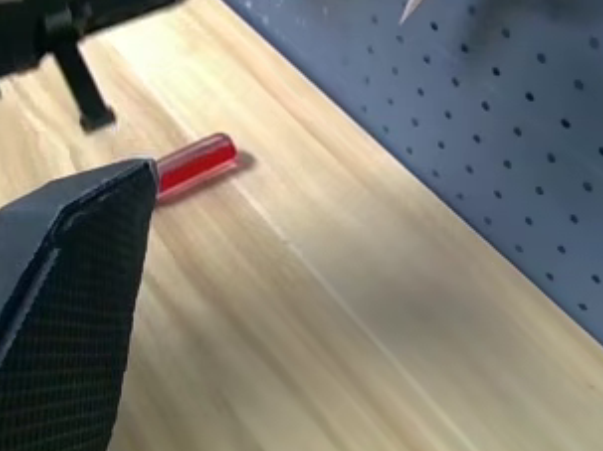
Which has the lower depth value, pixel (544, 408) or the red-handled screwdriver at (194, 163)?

Pixel (544, 408).

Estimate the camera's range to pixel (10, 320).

6.9 centimeters.

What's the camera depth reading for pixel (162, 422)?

39.5 centimeters.

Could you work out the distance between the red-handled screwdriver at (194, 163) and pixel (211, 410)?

15.8 centimeters.

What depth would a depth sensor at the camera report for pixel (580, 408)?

40.1 centimeters.

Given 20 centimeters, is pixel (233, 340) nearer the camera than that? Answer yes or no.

No.

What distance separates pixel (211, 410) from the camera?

40.0 centimeters.

